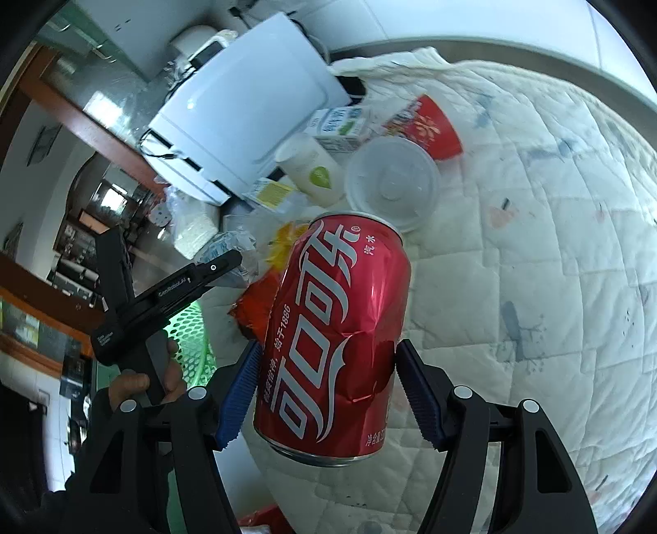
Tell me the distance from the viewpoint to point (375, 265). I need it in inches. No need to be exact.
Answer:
4 inches
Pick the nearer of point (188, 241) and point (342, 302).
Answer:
point (342, 302)
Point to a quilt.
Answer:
(534, 288)
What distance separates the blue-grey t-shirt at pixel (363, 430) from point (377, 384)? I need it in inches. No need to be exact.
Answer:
not in this picture
